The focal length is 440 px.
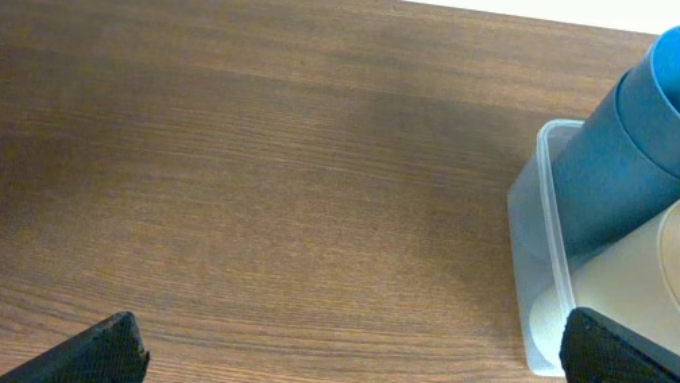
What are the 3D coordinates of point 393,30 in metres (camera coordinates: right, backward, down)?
(0.062, -0.497, -0.185)

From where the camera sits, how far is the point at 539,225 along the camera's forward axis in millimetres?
323

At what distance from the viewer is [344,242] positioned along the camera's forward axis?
380 millimetres

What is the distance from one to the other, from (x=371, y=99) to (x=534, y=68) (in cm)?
19.4

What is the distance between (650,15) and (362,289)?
1.564 feet

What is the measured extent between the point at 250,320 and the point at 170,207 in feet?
0.405

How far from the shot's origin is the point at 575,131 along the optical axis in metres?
0.322

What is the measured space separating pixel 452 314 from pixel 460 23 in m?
0.339

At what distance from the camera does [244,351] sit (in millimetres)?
338

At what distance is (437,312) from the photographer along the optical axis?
0.356 m

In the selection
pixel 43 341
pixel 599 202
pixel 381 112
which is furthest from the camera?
pixel 381 112

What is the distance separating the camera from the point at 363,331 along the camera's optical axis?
34.8cm

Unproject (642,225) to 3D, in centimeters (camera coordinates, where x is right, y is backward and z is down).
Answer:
(17.2, -24.1, 2.0)

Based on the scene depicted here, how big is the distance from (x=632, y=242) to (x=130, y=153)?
1.319ft

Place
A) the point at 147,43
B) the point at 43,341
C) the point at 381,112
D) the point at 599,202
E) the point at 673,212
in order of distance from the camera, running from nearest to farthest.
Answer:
the point at 673,212, the point at 599,202, the point at 43,341, the point at 381,112, the point at 147,43

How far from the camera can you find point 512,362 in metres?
0.341

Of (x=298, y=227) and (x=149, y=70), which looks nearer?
(x=298, y=227)

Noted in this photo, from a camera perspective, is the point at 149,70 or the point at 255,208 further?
the point at 149,70

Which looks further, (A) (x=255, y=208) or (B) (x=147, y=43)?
(B) (x=147, y=43)

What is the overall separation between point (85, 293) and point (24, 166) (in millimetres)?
140

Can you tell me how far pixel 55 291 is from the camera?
0.352 metres

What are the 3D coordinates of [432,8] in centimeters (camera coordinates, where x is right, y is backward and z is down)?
(11.1, -51.6, -22.0)

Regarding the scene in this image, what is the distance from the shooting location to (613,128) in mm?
248
